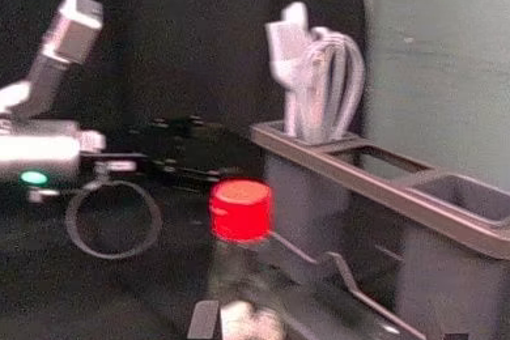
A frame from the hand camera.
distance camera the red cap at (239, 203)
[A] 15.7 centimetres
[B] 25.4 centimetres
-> B
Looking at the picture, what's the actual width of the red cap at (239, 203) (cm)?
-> 3.0 centimetres
